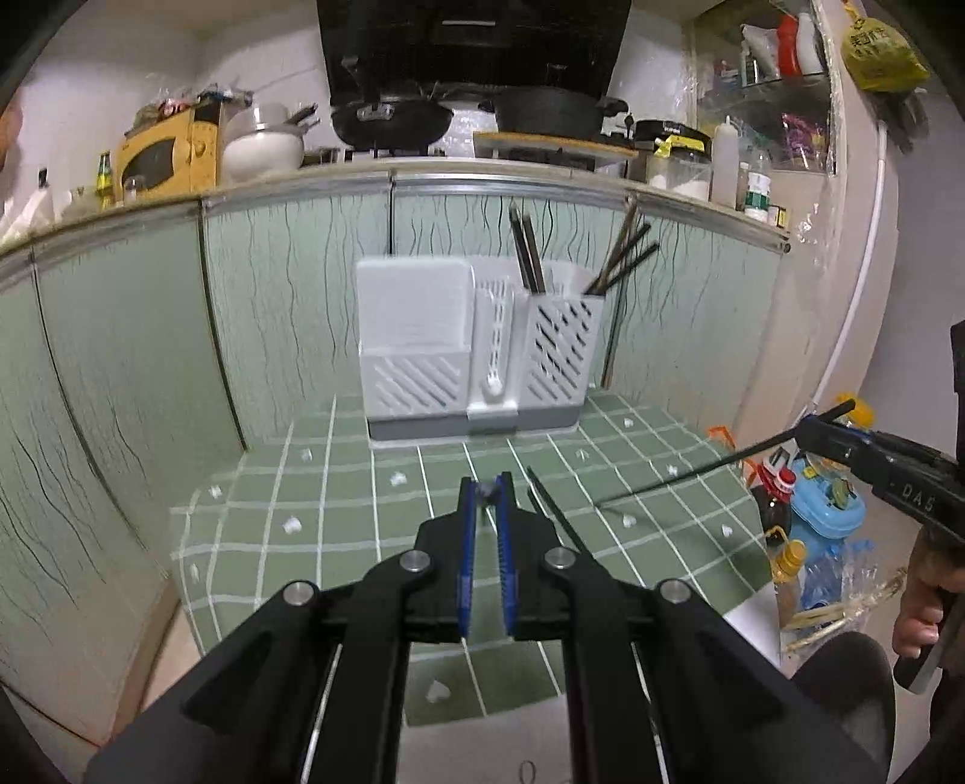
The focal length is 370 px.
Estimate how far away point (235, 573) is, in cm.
21.9
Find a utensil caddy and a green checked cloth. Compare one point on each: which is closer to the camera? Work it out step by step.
Utensil caddy: at (511, 363), depth ~ 36.5 cm
Green checked cloth: at (309, 505), depth ~ 29.8 cm
Comparison: 29.8 < 36.5
Closer to the camera: green checked cloth
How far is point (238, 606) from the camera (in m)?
0.196
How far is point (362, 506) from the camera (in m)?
0.305
